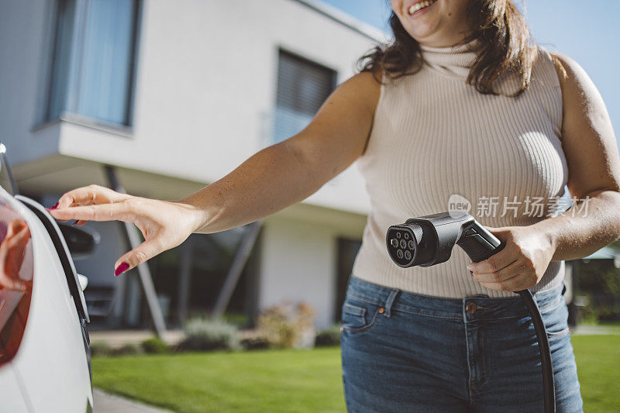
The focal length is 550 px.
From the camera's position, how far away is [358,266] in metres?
1.23

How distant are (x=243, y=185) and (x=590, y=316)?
14.7ft

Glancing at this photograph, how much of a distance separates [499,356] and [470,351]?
0.18 feet

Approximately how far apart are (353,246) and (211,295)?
3837mm

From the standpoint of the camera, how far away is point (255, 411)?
12.8 feet

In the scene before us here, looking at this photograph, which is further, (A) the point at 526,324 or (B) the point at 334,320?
(B) the point at 334,320

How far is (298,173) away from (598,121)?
63 cm

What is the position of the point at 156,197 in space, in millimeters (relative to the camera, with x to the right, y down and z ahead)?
(-2540, -154, 9039)

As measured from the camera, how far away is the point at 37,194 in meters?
8.55

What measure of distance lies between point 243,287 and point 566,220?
388 inches

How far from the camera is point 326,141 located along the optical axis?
3.65 ft

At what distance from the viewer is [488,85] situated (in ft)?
3.81

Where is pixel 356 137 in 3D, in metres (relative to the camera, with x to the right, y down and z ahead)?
(0.10, -0.15, 1.17)

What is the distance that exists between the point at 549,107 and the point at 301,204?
817 cm

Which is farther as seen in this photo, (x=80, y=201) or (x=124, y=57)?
(x=124, y=57)

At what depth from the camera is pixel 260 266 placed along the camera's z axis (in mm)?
10516

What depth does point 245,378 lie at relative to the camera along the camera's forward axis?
5148mm

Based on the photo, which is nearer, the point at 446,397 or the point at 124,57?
the point at 446,397

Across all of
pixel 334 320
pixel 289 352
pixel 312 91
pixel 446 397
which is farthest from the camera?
pixel 334 320

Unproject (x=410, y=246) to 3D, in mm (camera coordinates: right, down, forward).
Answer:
(142, 57, 772)

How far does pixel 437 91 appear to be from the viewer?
1.20m

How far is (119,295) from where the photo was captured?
963 cm

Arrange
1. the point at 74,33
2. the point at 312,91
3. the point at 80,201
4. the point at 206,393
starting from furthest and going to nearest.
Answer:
the point at 312,91 → the point at 74,33 → the point at 206,393 → the point at 80,201
